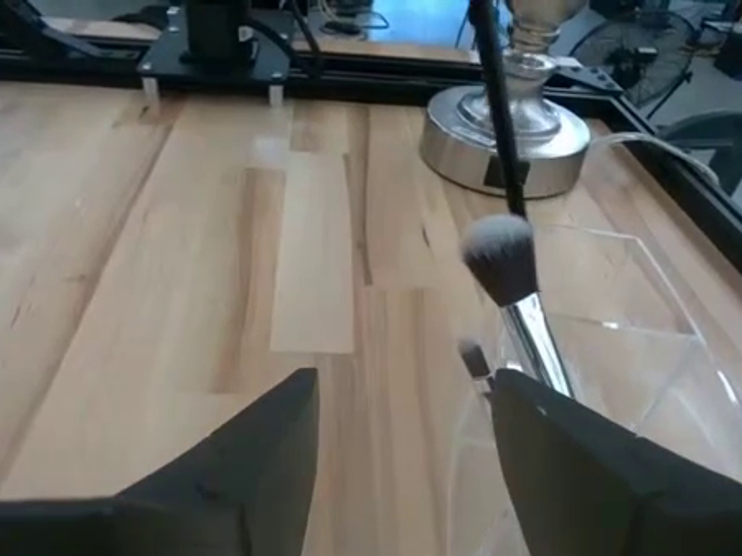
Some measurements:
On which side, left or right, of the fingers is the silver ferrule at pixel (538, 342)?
Right
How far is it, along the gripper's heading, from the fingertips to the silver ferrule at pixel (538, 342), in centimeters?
~5.7 centimeters
